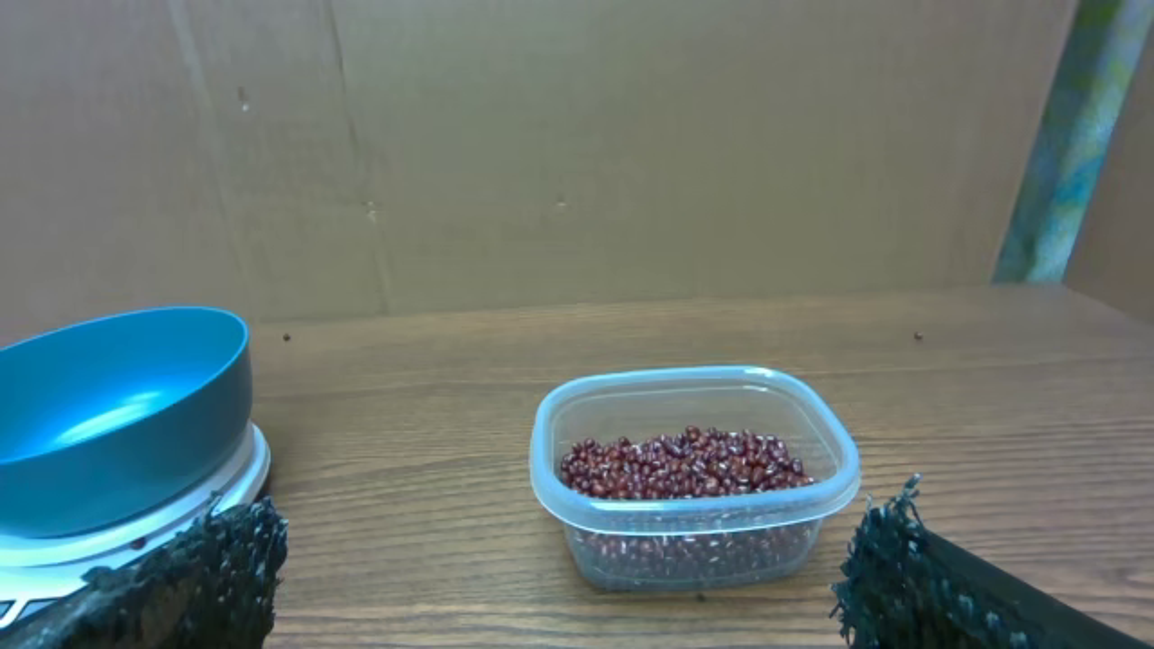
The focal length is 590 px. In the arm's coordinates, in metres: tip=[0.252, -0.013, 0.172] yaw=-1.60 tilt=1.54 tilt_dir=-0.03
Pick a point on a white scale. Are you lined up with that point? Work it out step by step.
White scale: pixel (45, 565)
Where the gripper would land if lowered vertically: below the picture
Error right in the picture ≈ -0.278 m
Error up in the picture ≈ 0.143 m
Picture right, in the arm's axes = (cos(yaw), sin(yaw)) = (cos(-1.60), sin(-1.60)) = (-0.029, -1.000)
Picture up, in the arm's axes = (-sin(yaw), cos(yaw)) = (1.000, -0.029)
Move = error right · picture right + error up · picture up = -0.278 · (-0.029, -1.000) + 0.143 · (1.000, -0.029) = (0.151, 0.274) m
New position = tip + move = (0.252, -0.013) + (0.151, 0.274) = (0.403, 0.261) m
Length of the move = √(0.151² + 0.274²) = 0.313 m
Lined up (within 0.02 m)? 0.313 ≥ 0.02, so no
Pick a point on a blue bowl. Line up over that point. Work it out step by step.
Blue bowl: pixel (127, 386)
Where the gripper would land if lowered vertically: below the picture
Error right in the picture ≈ -0.314 m
Error up in the picture ≈ 0.269 m
Picture right, in the arm's axes = (cos(yaw), sin(yaw)) = (cos(-1.60), sin(-1.60)) = (-0.029, -1.000)
Picture up, in the arm's axes = (-sin(yaw), cos(yaw)) = (1.000, -0.029)
Move = error right · picture right + error up · picture up = -0.314 · (-0.029, -1.000) + 0.269 · (1.000, -0.029) = (0.278, 0.306) m
New position = tip + move = (0.252, -0.013) + (0.278, 0.306) = (0.530, 0.293) m
Length of the move = √(0.278² + 0.306²) = 0.413 m
Lined up already (within 0.02 m)? 0.413 ≥ 0.02, so no
